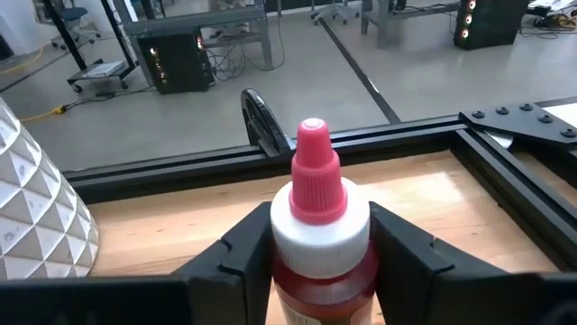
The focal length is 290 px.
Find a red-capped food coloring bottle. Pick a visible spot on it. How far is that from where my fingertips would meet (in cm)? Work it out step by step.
Where the fingertips would meet: pixel (321, 213), depth ≈ 10.9 cm
Red-capped food coloring bottle: pixel (325, 261), depth ≈ 7.2 cm
Ahead = object depth - fingertip depth = 7.2 - 10.9 = -3.7 cm
Right of the fingertips ≈ -0.2 cm
Down from the fingertips ≈ 0.6 cm
Distance = √(ahead² + right² + down²) = √((-3.7)² + (-0.2)² + 0.6²) = 3.8 cm
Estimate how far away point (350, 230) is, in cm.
7.1
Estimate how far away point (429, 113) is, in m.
1.816
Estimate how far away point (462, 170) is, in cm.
22.0
